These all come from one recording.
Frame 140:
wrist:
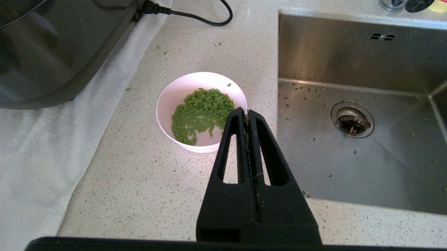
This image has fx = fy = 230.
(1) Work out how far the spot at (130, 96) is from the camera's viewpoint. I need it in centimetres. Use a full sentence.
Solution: The distance between the lens and the spot at (130, 96) is 36.2 centimeters.
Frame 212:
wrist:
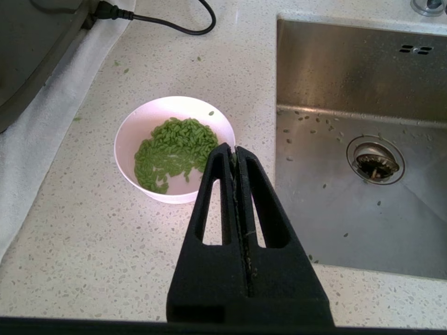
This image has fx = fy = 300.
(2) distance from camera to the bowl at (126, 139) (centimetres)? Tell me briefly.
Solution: The bowl at (126, 139) sits 31.0 centimeters from the camera.
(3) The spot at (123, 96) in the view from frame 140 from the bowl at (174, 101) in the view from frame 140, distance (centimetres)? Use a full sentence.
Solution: Going straight from the spot at (123, 96) in the view from frame 140 to the bowl at (174, 101) in the view from frame 140 covers 9.7 centimeters.
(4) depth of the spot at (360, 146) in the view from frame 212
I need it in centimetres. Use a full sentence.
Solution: The spot at (360, 146) in the view from frame 212 lies at roughly 64.1 centimeters from the camera.
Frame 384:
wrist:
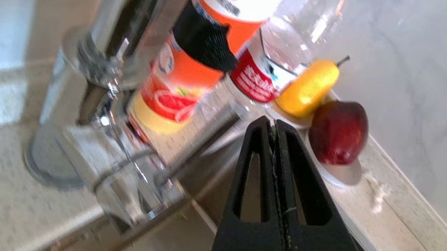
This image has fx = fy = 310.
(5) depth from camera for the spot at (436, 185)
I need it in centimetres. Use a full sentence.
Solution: From the viewpoint of this photo, the spot at (436, 185) is 41.1 centimeters away.
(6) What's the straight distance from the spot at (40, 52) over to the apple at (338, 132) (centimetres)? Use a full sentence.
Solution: The straight-line distance between the spot at (40, 52) and the apple at (338, 132) is 31.7 centimeters.
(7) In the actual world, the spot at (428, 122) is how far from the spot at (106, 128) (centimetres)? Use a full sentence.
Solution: From the spot at (428, 122) to the spot at (106, 128) it is 40.5 centimeters.
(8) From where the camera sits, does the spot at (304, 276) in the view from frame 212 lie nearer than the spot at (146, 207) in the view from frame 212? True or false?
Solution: True
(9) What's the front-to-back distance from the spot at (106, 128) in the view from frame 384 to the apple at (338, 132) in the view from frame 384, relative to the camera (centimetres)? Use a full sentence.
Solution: Along the optical axis, the apple at (338, 132) in the view from frame 384 is offset behind the spot at (106, 128) in the view from frame 384 by 20.5 centimeters.
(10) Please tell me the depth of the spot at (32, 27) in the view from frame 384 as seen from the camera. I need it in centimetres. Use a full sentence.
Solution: The depth at the spot at (32, 27) in the view from frame 384 is 19.4 centimeters.
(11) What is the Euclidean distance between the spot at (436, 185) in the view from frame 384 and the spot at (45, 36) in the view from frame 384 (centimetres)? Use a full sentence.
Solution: Going straight from the spot at (436, 185) in the view from frame 384 to the spot at (45, 36) in the view from frame 384 covers 47.8 centimeters.
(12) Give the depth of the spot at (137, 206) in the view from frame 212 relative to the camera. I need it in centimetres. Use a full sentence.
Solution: The camera is separated from the spot at (137, 206) in the view from frame 212 by 31.2 centimeters.
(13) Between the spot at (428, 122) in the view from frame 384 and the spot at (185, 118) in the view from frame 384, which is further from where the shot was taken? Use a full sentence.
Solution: From the camera's viewpoint, the farther of the spot at (185, 118) in the view from frame 384 and the spot at (428, 122) in the view from frame 384 is the spot at (428, 122) in the view from frame 384.
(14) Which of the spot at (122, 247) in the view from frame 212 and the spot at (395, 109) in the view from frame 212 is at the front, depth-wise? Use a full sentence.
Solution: Weighing the spot at (122, 247) in the view from frame 212 against the spot at (395, 109) in the view from frame 212 for camera distance, the nearer is the spot at (122, 247) in the view from frame 212.
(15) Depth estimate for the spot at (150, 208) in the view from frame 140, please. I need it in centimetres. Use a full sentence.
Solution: Seen from the camera, the spot at (150, 208) in the view from frame 140 lies at a depth of 28.1 centimeters.
